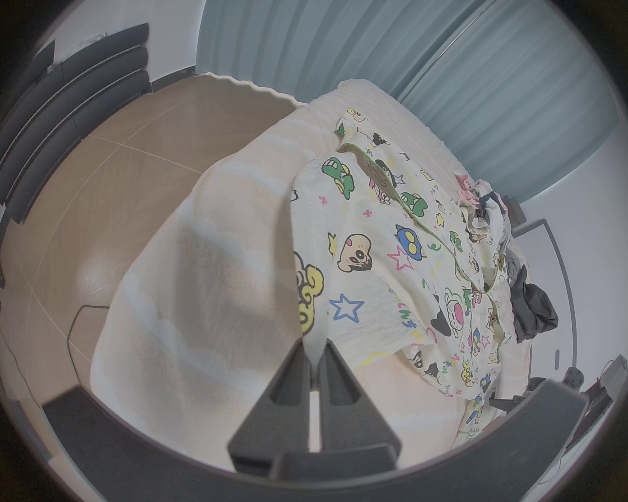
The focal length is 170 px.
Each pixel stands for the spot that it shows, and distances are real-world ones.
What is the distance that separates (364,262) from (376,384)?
109mm

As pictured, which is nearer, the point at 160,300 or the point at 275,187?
the point at 160,300

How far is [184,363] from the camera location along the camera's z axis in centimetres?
7.8

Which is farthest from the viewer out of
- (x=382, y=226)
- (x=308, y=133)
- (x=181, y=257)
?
(x=308, y=133)

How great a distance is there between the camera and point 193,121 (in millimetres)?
660

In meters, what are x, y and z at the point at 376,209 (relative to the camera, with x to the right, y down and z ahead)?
(0.066, -0.043, 0.168)

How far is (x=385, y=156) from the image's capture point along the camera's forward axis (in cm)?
26.4

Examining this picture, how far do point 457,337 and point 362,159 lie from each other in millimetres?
262

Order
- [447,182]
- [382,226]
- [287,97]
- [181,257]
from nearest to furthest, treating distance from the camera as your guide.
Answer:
[181,257]
[382,226]
[447,182]
[287,97]

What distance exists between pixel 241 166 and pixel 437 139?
4.024ft

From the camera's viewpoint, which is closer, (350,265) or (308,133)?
(350,265)

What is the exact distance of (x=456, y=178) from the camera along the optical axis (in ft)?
1.817

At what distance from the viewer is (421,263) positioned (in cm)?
16.6

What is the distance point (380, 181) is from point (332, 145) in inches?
3.65

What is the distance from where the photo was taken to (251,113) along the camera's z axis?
33.04 inches

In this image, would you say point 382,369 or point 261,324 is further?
point 382,369

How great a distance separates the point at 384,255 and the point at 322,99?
416mm

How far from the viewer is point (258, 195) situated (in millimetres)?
149

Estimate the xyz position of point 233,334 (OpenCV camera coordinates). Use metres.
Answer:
(-0.051, 0.053, 0.096)

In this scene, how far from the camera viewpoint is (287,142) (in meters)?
0.201

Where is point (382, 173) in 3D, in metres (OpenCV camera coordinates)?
(0.089, -0.100, 0.199)

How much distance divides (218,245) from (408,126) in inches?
31.65

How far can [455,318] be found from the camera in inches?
7.05
